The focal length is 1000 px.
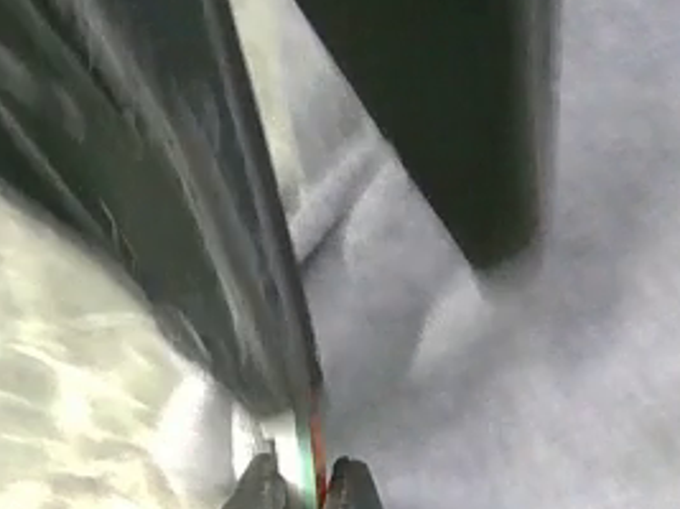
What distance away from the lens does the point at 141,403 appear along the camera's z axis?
274 millimetres

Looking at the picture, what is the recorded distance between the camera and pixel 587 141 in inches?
8.73

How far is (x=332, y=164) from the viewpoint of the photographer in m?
0.253

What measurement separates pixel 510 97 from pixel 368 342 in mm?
130

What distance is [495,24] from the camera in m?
0.115

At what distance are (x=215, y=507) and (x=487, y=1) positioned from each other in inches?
7.03

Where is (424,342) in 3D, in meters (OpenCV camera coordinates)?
(0.020, 0.021, 0.235)

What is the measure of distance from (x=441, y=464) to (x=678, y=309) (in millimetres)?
63

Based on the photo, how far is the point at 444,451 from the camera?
22.8cm

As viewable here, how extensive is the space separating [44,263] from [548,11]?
0.702 feet

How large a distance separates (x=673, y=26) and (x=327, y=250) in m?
0.094

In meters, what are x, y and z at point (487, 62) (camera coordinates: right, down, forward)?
(0.017, -0.022, 0.118)

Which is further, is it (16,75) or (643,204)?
(643,204)

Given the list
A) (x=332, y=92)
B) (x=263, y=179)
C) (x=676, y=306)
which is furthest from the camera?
(x=332, y=92)

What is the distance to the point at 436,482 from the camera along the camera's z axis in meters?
0.228

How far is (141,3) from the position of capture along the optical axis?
8.3 cm

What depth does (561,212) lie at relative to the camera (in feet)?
0.730

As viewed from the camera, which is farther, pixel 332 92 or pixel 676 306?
pixel 332 92

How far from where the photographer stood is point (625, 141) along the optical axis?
218mm

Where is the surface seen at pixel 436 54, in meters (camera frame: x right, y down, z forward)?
(0.012, -0.024, 0.123)

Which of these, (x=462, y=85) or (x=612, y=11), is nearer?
(x=462, y=85)

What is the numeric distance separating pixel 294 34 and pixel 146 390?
0.337ft

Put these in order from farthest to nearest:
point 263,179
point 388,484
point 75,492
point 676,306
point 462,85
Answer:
point 75,492 > point 388,484 > point 676,306 > point 462,85 > point 263,179
